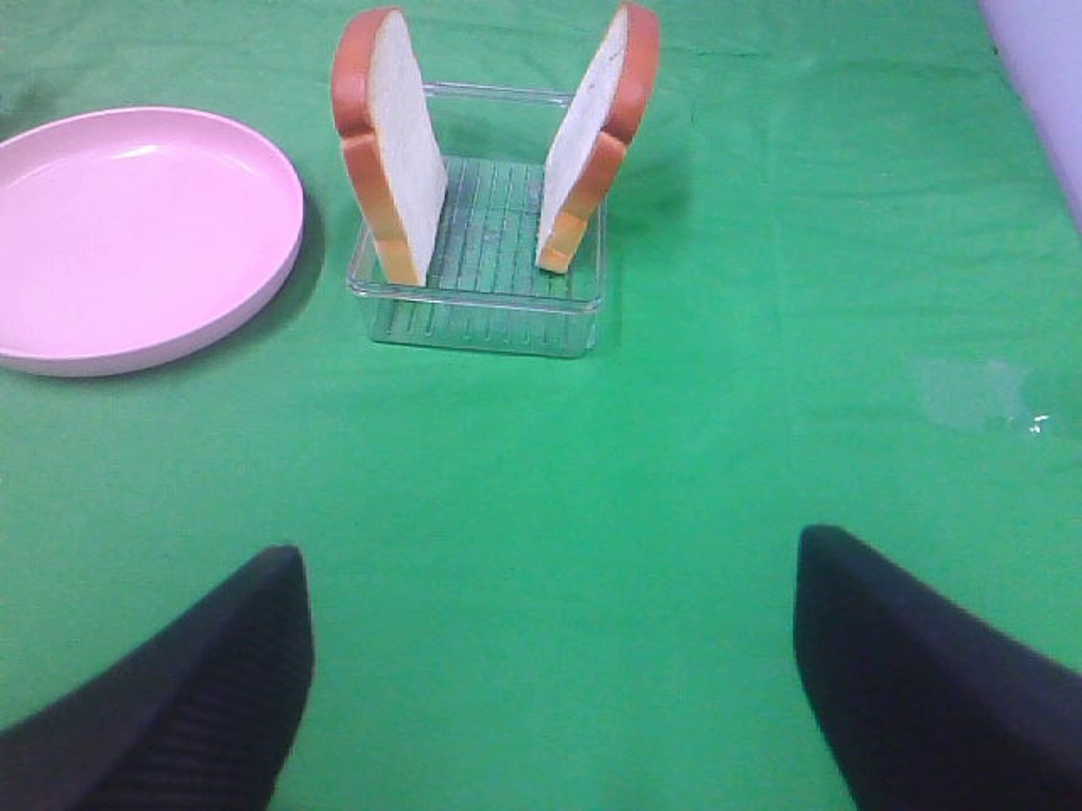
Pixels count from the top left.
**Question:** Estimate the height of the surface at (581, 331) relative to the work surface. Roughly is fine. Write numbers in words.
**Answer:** two centimetres

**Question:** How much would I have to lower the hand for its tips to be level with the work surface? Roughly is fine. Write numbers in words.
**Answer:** twenty-four centimetres

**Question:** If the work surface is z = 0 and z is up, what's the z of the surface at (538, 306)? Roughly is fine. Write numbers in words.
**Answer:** four centimetres

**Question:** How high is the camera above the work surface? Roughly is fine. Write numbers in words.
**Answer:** thirty-five centimetres

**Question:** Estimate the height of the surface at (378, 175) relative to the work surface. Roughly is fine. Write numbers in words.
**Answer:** eight centimetres

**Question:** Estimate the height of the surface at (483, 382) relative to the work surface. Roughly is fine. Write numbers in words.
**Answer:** zero centimetres

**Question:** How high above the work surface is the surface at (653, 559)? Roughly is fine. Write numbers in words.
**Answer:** zero centimetres

